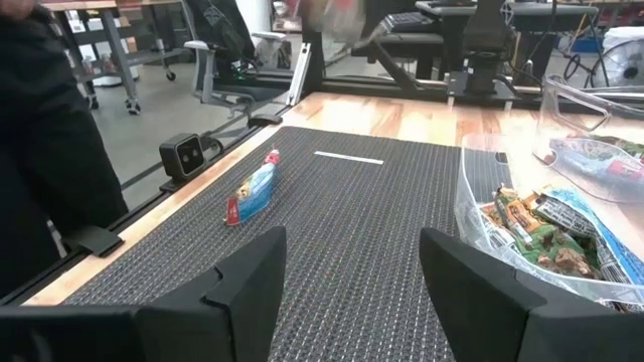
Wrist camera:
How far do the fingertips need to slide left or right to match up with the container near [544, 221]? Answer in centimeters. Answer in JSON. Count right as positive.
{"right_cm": 16.9}
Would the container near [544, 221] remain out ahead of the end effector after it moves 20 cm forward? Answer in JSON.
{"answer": false}
